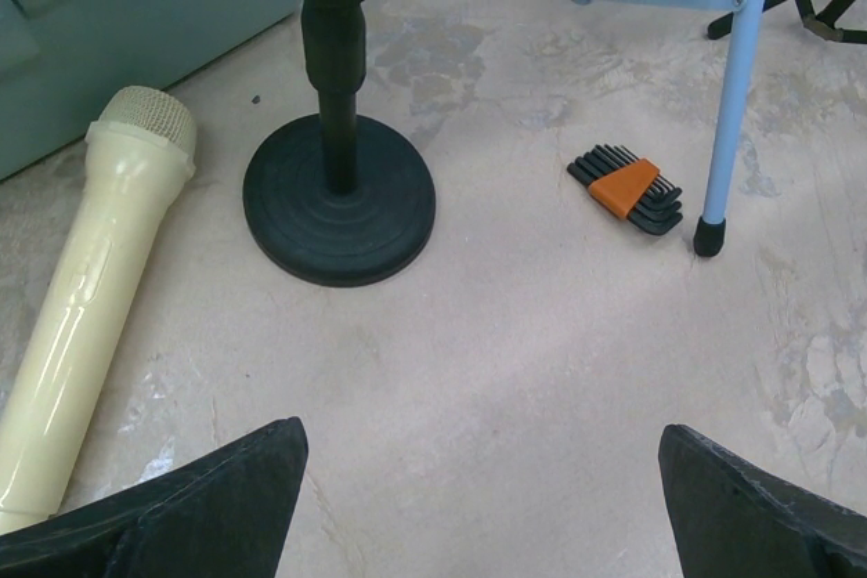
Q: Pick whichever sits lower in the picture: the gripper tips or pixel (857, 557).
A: pixel (857, 557)
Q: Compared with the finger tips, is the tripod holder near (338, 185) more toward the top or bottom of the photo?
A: top
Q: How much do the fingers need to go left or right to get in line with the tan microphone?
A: 0.18 m left
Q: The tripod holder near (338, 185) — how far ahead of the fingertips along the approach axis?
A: 0.20 m
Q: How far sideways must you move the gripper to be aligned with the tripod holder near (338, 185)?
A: 0.09 m left
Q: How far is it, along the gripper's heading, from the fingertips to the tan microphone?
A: 0.18 m
